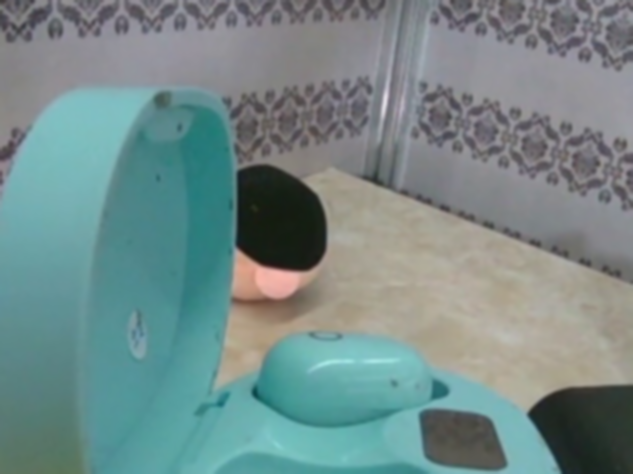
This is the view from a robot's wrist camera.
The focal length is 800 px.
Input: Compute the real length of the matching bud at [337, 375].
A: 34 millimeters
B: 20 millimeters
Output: B
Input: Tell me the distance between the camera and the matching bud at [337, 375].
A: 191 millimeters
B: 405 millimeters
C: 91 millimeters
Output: C
